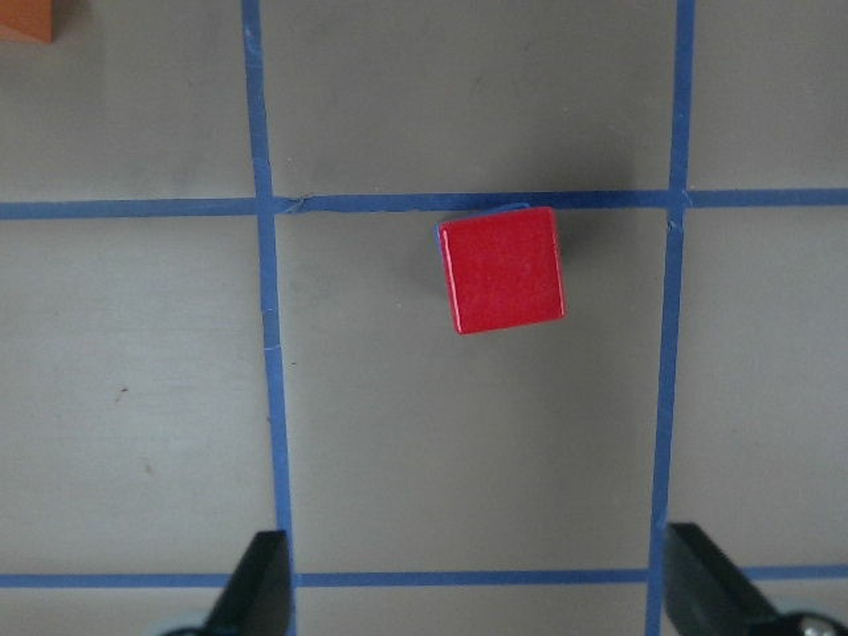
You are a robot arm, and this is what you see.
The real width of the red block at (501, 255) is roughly 5.6 centimetres.
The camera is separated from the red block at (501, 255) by 30.5 centimetres.
